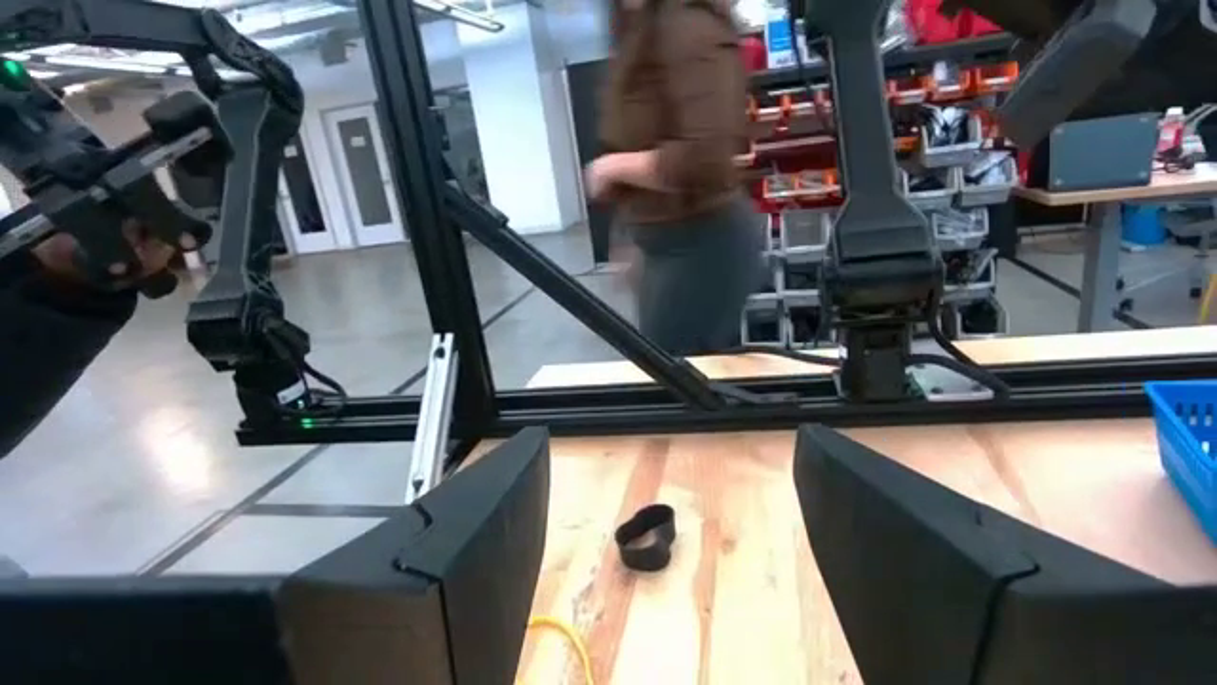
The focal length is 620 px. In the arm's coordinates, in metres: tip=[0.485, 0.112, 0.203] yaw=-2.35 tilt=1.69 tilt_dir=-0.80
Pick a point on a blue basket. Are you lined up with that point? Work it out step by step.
Blue basket: at (1185, 400)
Where the gripper would land if lowered straight down: below the image
Gap right in the image ≈ 0.335 m
Gap up in the image ≈ 0.264 m
Image right, in the arm's axes = (cos(yaw), sin(yaw)) = (cos(-2.35), sin(-2.35)) = (-0.703, -0.711)
Image up, in the arm's axes = (-sin(yaw), cos(yaw)) = (0.711, -0.703)
Move = gap right × image right + gap up × image up = 0.335 × (-0.703, -0.711) + 0.264 × (0.711, -0.703) = (-0.048, -0.424) m
Goal = tip + move = (0.485, 0.112) + (-0.048, -0.424) = (0.437, -0.312) m
Length of the move = √((-0.048)² + (-0.424)²) = 0.427 m
Lined up (within 0.02 m)? 0.427 ≥ 0.02, so no
